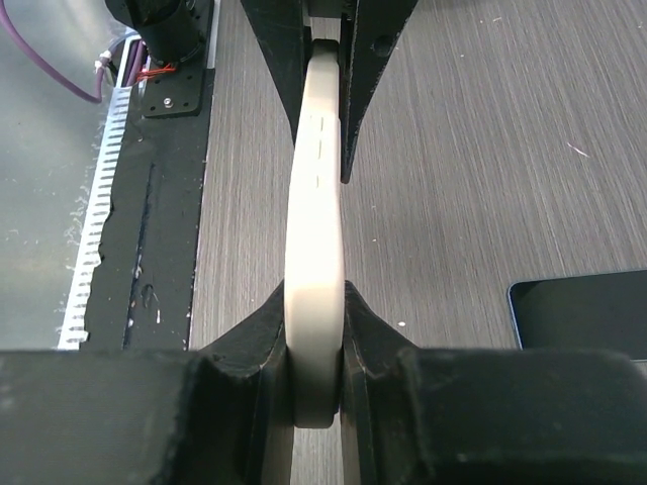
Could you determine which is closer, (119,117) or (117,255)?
(117,255)

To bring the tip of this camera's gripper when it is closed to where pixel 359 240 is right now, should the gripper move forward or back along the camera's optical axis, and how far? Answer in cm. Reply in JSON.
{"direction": "forward", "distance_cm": 21.9}

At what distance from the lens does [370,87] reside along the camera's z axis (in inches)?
6.17

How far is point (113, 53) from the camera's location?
1.665 ft

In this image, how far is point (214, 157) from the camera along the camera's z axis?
42.5 centimetres

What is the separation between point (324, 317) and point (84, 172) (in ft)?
1.493

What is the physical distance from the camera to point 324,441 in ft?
1.017

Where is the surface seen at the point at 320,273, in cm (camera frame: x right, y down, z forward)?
(-0.1, 0.6, 8.2)

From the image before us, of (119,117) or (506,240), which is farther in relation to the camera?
(119,117)

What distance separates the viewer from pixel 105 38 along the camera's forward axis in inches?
20.42

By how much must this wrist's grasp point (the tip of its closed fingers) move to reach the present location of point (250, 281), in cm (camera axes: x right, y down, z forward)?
(-6.7, 1.9, 21.8)

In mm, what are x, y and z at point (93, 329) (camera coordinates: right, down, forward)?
(-215, 82, 365)

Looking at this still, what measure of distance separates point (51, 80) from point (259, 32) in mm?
504

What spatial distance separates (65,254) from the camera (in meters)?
0.401

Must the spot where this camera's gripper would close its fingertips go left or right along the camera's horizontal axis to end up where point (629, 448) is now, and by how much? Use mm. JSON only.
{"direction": "right", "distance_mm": 25}

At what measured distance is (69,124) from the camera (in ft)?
1.533

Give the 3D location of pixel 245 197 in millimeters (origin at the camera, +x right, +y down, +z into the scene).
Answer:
(-81, -45, 401)

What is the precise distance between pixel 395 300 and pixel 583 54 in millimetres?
336

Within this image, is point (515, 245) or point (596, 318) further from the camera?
point (515, 245)

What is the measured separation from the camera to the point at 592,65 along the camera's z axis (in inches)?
16.07

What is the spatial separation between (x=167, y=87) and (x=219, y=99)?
0.066m

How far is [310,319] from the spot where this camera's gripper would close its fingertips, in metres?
0.068

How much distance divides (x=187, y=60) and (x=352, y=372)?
499 mm

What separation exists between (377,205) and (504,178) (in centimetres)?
12.3

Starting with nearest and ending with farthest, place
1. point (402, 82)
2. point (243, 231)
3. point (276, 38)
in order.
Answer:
point (276, 38) → point (243, 231) → point (402, 82)

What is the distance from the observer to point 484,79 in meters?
0.418

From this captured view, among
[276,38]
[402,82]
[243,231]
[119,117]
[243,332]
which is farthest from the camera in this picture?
[119,117]
